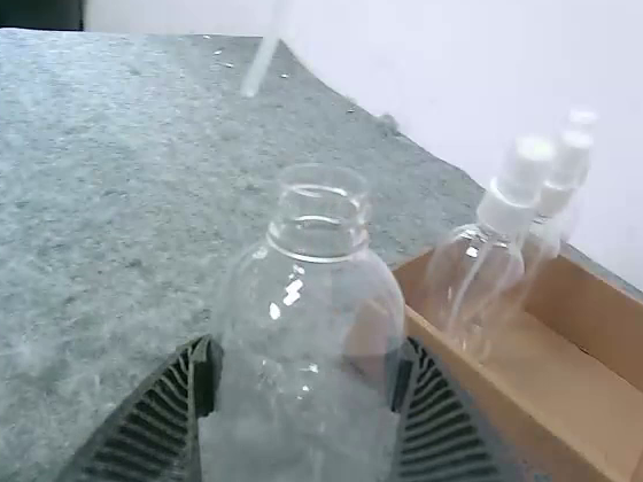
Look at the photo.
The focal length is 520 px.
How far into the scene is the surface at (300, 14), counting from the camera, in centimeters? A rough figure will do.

71 cm

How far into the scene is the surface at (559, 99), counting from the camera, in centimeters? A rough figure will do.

50 cm

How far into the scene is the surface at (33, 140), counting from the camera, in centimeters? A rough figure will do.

38 cm

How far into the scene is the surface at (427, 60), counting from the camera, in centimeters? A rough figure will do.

59 cm

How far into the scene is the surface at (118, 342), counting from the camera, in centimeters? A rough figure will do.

27 cm

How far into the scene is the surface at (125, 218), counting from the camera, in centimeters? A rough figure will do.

34 cm

